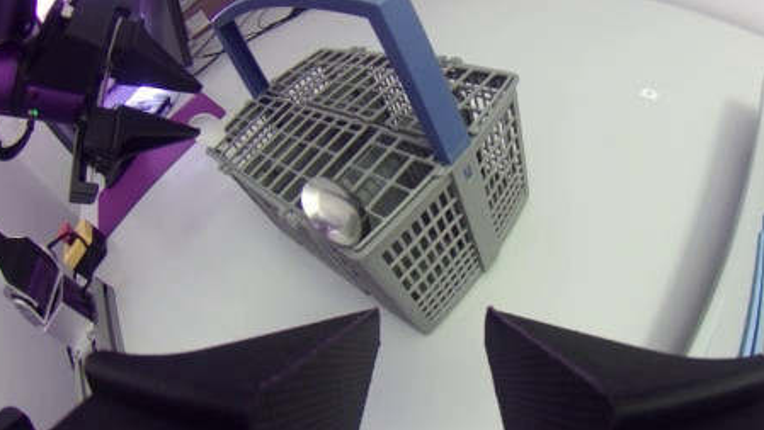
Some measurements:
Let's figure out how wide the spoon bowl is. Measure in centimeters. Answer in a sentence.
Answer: I'd estimate 2.1 cm.
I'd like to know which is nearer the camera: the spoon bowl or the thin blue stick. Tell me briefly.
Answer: The spoon bowl, it seems.
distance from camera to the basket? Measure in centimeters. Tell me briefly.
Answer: 20.6 cm.
